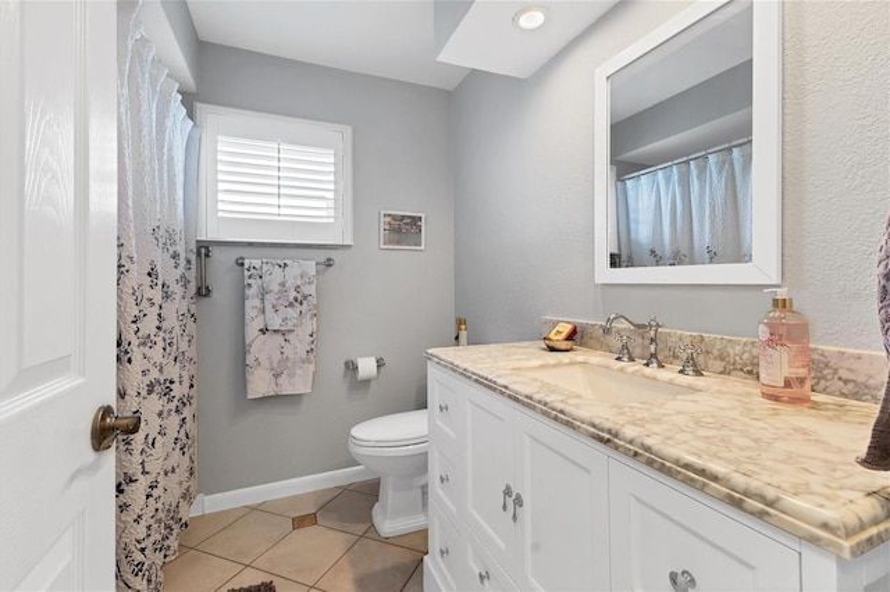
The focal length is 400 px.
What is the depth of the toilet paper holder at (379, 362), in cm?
239.8
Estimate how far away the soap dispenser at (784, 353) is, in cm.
85.4
